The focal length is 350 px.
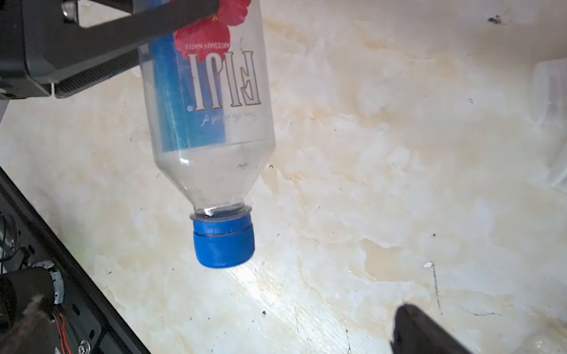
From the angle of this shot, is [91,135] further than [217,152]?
Yes

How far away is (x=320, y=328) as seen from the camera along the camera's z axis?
327 mm

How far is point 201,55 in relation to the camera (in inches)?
5.86

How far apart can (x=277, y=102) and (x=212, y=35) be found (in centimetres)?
19.2

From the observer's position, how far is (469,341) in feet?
0.964

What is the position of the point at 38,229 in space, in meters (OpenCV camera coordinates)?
(-0.335, 0.069, 0.444)

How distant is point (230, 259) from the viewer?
0.558ft

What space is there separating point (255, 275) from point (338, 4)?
0.249 metres

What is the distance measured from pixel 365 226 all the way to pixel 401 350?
0.211m

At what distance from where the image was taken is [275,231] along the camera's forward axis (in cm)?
34.0

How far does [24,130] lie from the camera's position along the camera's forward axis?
1.528 ft

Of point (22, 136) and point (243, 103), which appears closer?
point (243, 103)

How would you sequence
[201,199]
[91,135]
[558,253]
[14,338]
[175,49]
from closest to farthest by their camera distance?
[14,338], [175,49], [201,199], [558,253], [91,135]

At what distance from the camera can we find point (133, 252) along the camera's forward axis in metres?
0.394

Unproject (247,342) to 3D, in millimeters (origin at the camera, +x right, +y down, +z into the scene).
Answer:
(-37, 142, 349)

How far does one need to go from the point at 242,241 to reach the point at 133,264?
0.279 meters

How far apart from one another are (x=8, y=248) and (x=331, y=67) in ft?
1.565

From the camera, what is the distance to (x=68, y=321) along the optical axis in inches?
16.23

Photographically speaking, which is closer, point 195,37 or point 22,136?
point 195,37

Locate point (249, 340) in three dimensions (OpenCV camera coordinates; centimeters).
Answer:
(-3.5, 13.9, 34.7)

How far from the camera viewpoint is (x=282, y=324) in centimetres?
33.8

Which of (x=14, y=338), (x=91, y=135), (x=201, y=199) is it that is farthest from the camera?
(x=91, y=135)

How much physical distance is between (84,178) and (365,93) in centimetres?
35.1
